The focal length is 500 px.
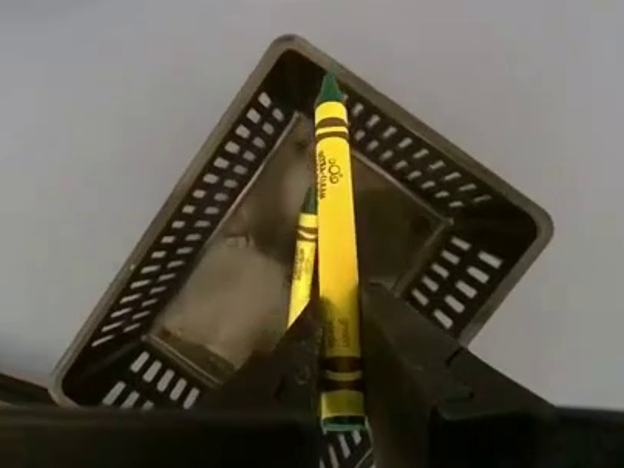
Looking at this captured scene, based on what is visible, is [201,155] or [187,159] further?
[187,159]

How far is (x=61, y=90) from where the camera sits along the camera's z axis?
22.1 centimetres

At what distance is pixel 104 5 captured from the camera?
21.6 centimetres

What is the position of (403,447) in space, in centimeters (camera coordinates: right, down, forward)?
(1.2, 2.7, 6.6)

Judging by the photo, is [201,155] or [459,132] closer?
[201,155]

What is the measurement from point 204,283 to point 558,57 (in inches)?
7.35

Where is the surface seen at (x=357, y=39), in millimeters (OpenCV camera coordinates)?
(20, -86, 221)

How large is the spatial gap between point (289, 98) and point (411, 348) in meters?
0.15

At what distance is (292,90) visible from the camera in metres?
0.20

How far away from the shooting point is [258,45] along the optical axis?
0.22 metres

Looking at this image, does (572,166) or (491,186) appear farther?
(572,166)

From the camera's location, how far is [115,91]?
222 millimetres

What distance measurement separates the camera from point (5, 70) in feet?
0.72

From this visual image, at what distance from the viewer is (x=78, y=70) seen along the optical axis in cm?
22.0

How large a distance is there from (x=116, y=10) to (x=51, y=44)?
0.03 m

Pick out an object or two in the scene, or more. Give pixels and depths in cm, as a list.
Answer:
- black slotted plastic tray [479,255]: 19.7 cm
- yellow-green wax crayon [334,249]: 10.3 cm

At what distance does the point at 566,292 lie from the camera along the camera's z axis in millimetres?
238

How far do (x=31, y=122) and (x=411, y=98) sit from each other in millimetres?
175
